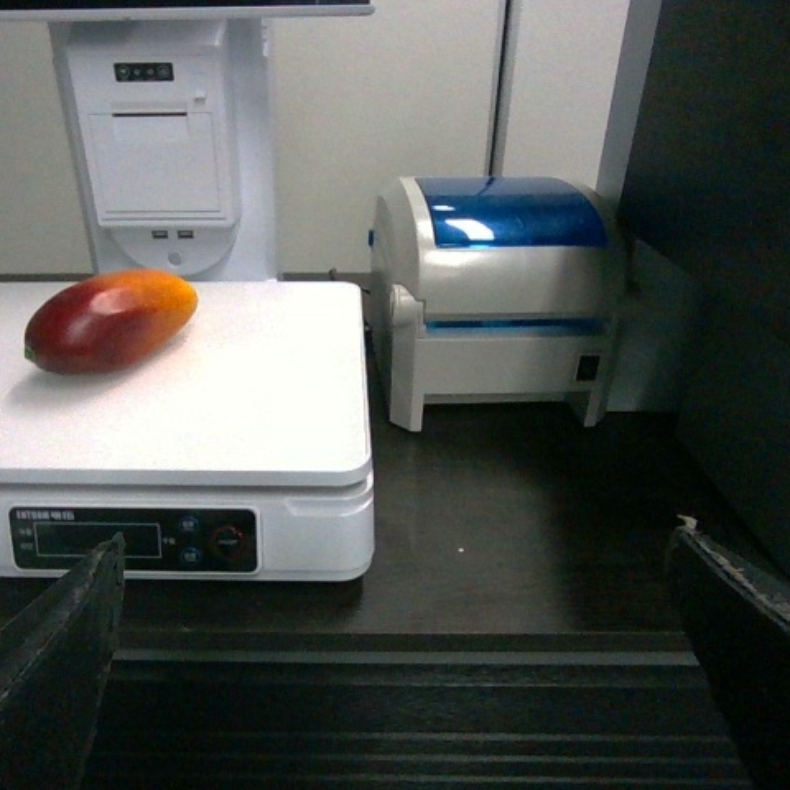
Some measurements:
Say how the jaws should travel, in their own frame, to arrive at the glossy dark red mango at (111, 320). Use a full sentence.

Using the gripper's own axes, the move from the fingertips to the glossy dark red mango at (111, 320) is 14.5 centimetres left, 8.5 centimetres down and 29.8 centimetres forward.

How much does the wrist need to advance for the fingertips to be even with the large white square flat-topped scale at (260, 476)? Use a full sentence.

Along where the gripper points, the separation between its tips and the large white square flat-topped scale at (260, 476) is 20.2 centimetres.

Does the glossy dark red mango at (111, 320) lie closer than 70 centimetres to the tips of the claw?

Yes

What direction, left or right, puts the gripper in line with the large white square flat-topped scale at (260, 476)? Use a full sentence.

From the hand's current position, the large white square flat-topped scale at (260, 476) is to the left.

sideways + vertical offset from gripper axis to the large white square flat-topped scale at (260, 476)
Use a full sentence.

To center the large white square flat-topped scale at (260, 476) on the tool axis, the gripper moves 4.6 centimetres left and 13.1 centimetres down.

